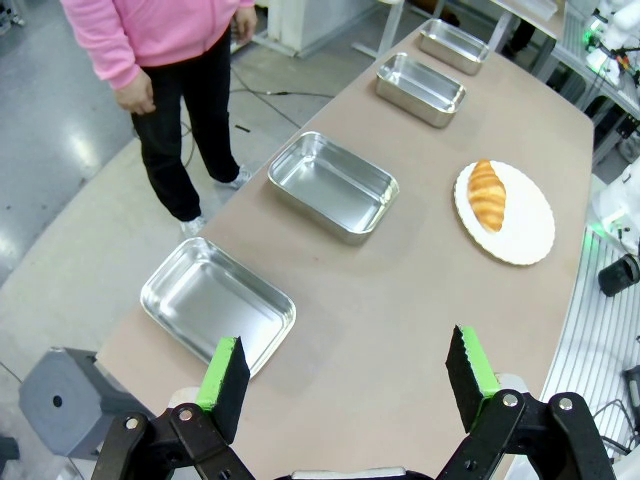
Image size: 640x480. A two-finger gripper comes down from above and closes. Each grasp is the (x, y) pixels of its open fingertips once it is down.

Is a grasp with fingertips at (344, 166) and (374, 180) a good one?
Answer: No

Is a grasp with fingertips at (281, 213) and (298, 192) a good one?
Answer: Yes

